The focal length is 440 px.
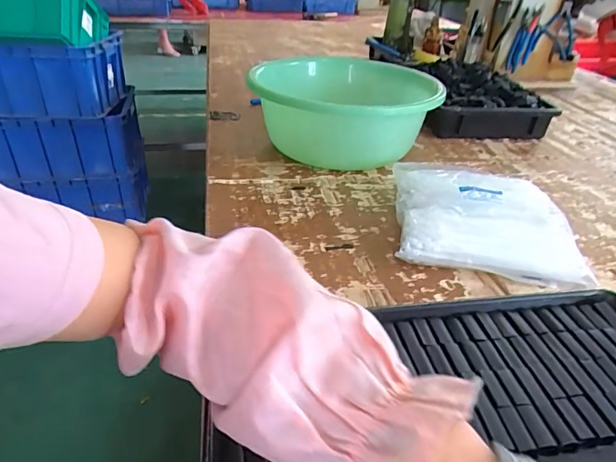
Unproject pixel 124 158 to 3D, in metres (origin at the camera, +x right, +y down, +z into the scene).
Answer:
(-0.784, -0.311, 1.889)

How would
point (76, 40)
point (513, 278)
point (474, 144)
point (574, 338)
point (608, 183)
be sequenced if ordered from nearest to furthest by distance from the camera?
point (574, 338) < point (513, 278) < point (608, 183) < point (474, 144) < point (76, 40)

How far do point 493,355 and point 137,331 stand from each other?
0.918 ft

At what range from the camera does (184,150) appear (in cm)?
250.9

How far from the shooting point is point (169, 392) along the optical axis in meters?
1.206

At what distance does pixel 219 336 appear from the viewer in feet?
0.811

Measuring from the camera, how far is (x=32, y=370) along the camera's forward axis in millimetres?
1211

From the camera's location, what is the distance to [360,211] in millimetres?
601

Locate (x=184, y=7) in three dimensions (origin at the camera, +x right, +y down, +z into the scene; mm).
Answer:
(-665, -1205, 2386)

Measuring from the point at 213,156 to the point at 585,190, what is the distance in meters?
0.591

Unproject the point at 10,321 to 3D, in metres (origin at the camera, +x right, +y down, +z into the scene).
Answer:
(-0.133, 0.041, 0.198)

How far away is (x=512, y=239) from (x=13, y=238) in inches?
18.70

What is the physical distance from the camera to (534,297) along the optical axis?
0.424 meters

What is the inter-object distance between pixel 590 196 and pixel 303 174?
440 millimetres

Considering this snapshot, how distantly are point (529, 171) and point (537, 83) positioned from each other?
25.25 inches

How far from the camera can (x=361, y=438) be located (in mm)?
209

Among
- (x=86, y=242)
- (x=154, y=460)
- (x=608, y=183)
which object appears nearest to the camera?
(x=86, y=242)

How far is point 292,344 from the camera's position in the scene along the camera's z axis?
8.65 inches

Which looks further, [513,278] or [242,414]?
[513,278]

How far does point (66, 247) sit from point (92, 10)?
176.4 cm

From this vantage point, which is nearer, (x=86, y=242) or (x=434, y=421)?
(x=434, y=421)

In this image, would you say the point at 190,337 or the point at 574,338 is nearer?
the point at 190,337

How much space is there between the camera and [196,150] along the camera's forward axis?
2.536m
